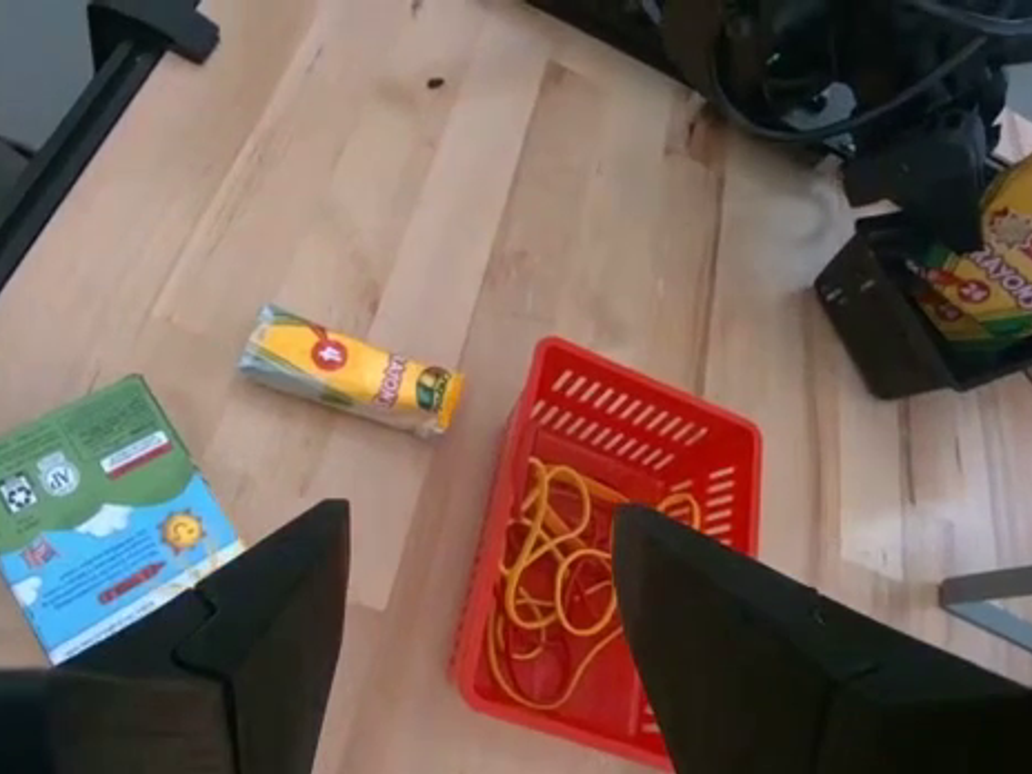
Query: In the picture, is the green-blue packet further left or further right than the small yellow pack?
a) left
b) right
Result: a
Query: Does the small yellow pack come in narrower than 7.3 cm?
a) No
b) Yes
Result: b
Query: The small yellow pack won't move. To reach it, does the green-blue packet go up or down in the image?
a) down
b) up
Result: b
